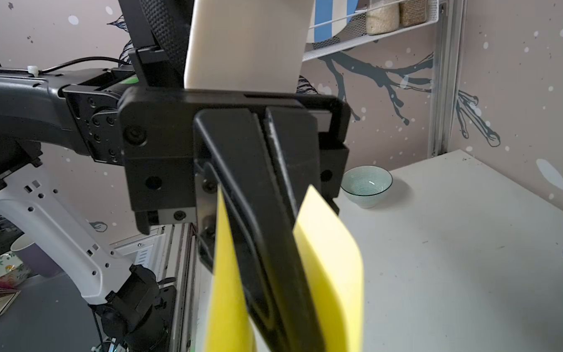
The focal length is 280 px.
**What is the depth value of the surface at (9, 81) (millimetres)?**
~224 mm.

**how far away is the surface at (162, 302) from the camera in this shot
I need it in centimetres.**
~54.2 cm.

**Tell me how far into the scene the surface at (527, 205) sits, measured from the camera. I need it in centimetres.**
~56.6 cm.

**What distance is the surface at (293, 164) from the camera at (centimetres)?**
~9.4 cm.

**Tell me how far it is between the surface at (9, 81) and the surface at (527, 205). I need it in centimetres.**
~79.4 cm.

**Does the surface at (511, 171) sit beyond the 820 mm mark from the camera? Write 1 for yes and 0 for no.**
0

